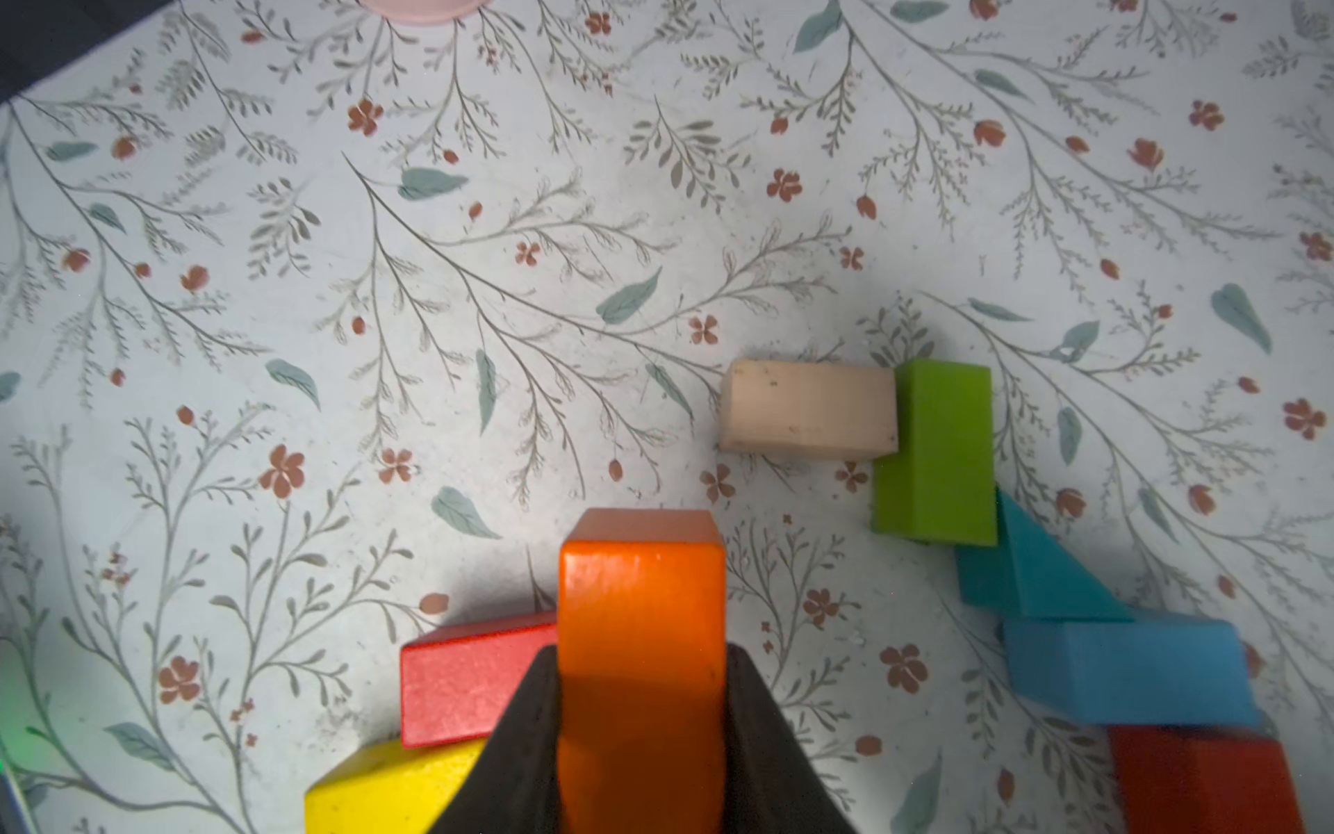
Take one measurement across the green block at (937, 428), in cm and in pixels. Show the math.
Real span ≈ 6.0 cm
Endpoints: (934, 541), (939, 361)
Span in the image = √((939 - 934)² + (541 - 361)²) = 180 px
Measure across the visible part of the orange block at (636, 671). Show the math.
Real span ≈ 2.7 cm
Endpoints: (560, 671), (725, 672)
Span in the image = √((725 - 560)² + (672 - 671)²) = 165 px
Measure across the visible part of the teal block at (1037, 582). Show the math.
Real span ≈ 2.8 cm
Endpoints: (1007, 617), (1066, 551)
Span in the image = √((1066 - 1007)² + (617 - 551)²) = 89 px
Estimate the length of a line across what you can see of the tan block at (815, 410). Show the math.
Real span ≈ 6.2 cm
Endpoints: (722, 404), (896, 416)
Span in the image = √((896 - 722)² + (416 - 404)²) = 174 px
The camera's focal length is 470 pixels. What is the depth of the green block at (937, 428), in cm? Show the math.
Depth = focal length × real span / span in the image = 470 × 6.0 / 180 = 15.7 cm
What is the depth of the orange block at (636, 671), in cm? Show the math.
Depth = focal length × real span / span in the image = 470 × 2.7 / 165 = 7.7 cm
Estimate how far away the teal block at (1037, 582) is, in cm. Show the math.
Depth = focal length × real span / span in the image = 470 × 2.8 / 89 = 14.8 cm
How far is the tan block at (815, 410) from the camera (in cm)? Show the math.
Depth = focal length × real span / span in the image = 470 × 6.2 / 174 = 16.7 cm
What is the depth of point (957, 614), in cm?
18.0
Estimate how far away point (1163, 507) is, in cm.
18.9
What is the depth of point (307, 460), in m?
0.192
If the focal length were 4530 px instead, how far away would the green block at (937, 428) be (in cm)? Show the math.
Depth = focal length × real span / span in the image = 4530 × 6.0 / 180 = 151.0 cm
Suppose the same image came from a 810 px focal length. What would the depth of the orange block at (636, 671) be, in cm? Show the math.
Depth = focal length × real span / span in the image = 810 × 2.7 / 165 = 13.3 cm
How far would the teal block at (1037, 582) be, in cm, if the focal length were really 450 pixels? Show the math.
Depth = focal length × real span / span in the image = 450 × 2.8 / 89 = 14.2 cm
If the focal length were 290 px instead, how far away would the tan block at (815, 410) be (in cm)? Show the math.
Depth = focal length × real span / span in the image = 290 × 6.2 / 174 = 10.3 cm
